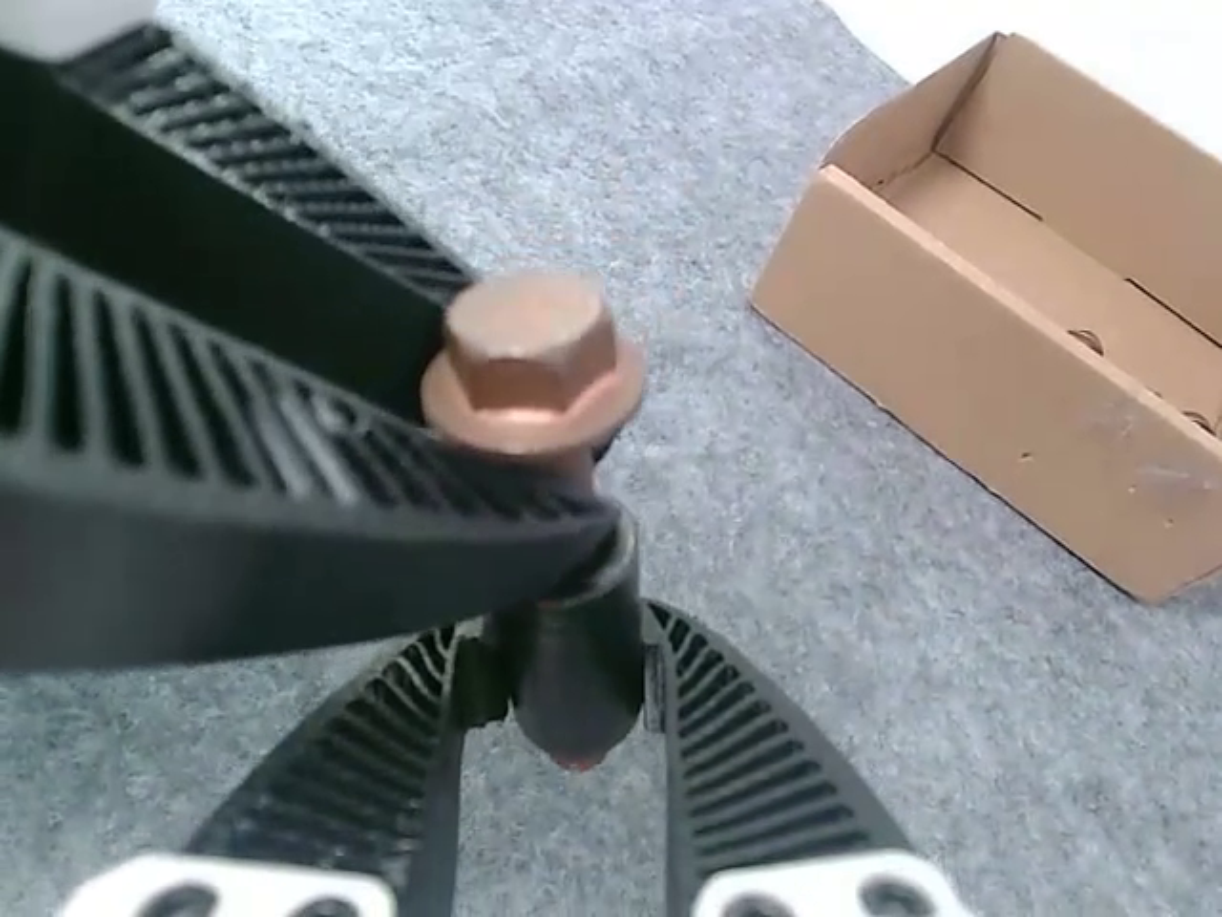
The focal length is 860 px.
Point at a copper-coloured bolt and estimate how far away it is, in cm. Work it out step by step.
Position in the image: (537, 381)
Opposite edges: (445, 342), (643, 392)
Size in pixels = sqrt((643 - 445)**2 + (392 - 342)**2) = 204 px
Actual size ~ 1.9 cm
Depth = focal length * actual size / size in pixels = 860 * 1.9 / 204 = 8.0 cm
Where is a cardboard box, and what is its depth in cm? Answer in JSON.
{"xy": [1003, 228], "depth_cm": 42.7}
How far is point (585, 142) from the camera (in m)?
0.376
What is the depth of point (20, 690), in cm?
20.5
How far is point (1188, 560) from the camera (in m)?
0.289
